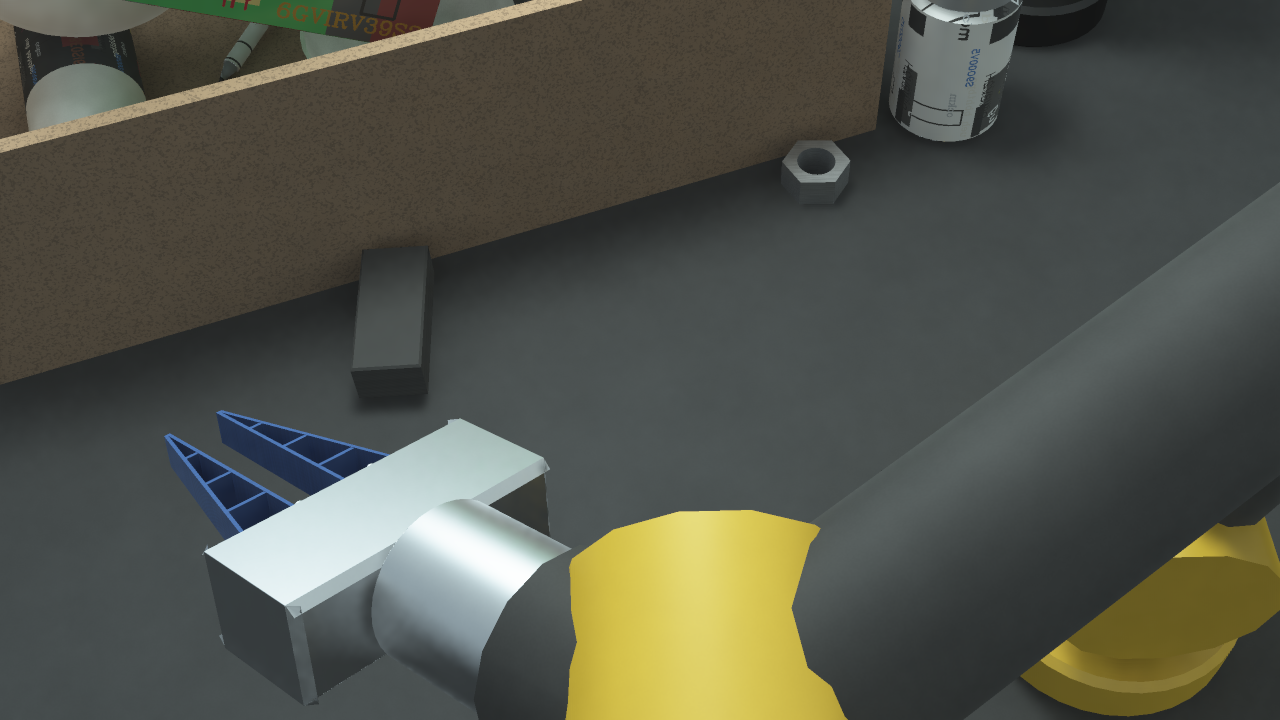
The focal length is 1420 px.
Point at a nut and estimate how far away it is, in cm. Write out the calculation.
Location: (815, 160)
Edges: (781, 172), (848, 172)
Apparent size = 848 - 781 = 67 px
Actual size ≈ 4.3 cm
Depth = focal length * actual size / apparent size = 1420 * 4.3 / 67 = 91.1 cm
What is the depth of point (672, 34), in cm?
83.8
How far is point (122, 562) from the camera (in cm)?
78.1
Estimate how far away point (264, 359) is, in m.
0.864
